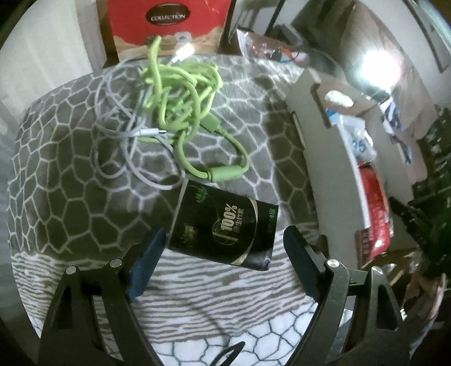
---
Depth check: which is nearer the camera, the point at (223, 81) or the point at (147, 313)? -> The point at (147, 313).
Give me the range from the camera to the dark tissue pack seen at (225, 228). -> 4.6 inches.
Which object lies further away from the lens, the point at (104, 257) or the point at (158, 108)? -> The point at (158, 108).
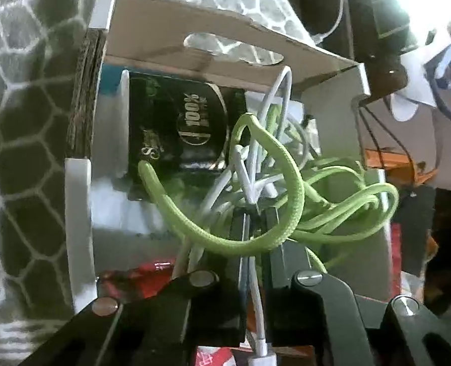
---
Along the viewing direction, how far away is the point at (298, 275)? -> 3.4 inches.
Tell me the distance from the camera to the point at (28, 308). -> 5.3 inches.
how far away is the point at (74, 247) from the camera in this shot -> 3.9 inches.
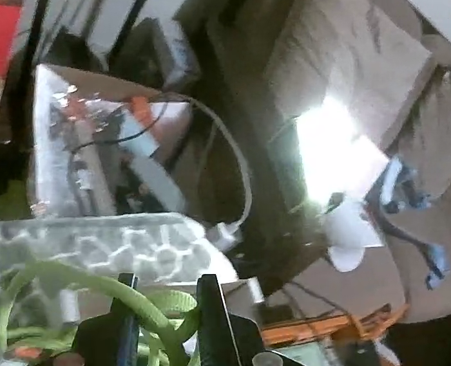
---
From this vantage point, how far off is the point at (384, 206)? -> 45.5 inches.
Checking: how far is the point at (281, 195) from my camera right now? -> 25.3 inches.
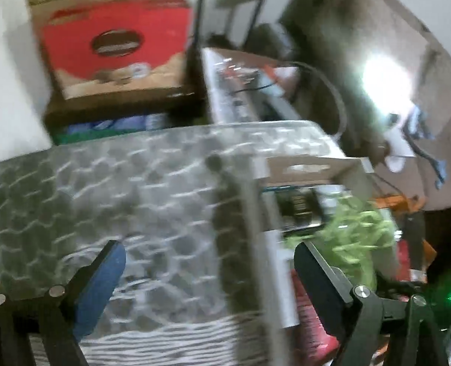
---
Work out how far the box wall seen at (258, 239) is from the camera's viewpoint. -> 9.3 inches.
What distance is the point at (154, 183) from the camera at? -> 10.5 inches.
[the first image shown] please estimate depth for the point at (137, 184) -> 5.5 inches.
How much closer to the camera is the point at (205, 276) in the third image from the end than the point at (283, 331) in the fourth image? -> 3.7 inches.
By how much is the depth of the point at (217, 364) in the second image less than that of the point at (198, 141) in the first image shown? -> 1.5 inches.
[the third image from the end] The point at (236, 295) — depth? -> 3.3 inches.
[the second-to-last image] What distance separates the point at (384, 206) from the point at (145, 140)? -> 30.8 inches.
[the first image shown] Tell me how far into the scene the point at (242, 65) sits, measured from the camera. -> 8.3 inches.
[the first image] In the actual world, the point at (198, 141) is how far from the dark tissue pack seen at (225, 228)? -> 3.5 inches.
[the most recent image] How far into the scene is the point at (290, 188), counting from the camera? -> 11.0 inches.
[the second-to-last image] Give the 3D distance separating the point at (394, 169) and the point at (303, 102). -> 19.1 inches.
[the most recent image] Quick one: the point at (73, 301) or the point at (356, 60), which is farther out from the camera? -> The point at (356, 60).
